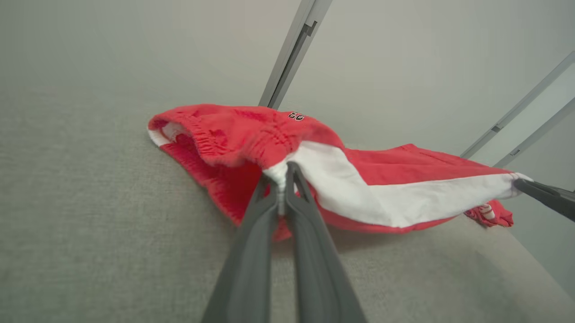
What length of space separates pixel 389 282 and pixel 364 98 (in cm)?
61.5

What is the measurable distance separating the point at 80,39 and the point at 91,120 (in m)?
0.359

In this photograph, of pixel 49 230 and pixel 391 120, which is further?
pixel 391 120

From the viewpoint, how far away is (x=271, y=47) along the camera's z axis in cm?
52.4

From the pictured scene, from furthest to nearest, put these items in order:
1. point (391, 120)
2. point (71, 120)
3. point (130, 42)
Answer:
1. point (391, 120)
2. point (130, 42)
3. point (71, 120)

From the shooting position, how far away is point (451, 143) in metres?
1.018

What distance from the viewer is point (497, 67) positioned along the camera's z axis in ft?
2.494

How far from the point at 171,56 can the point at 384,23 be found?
0.527 metres

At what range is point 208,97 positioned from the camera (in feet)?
1.844

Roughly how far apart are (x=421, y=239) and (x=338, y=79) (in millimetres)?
494

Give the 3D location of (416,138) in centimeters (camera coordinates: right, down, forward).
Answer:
(54.5, -6.6, 91.8)

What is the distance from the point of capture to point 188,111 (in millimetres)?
194

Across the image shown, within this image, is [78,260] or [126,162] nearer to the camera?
[78,260]

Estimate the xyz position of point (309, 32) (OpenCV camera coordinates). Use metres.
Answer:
(0.056, -0.296, 0.530)

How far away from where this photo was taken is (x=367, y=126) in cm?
79.7

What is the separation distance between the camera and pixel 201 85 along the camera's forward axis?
0.538m

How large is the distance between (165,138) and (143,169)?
0.044 metres

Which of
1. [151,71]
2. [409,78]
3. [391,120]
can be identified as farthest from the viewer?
[391,120]

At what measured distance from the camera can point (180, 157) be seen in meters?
0.203

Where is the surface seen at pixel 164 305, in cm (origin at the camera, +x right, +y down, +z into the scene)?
(-6.8, 8.4, 11.9)

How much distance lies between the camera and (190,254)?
0.145 metres

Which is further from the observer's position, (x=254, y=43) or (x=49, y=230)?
(x=254, y=43)

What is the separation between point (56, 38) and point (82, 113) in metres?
0.363
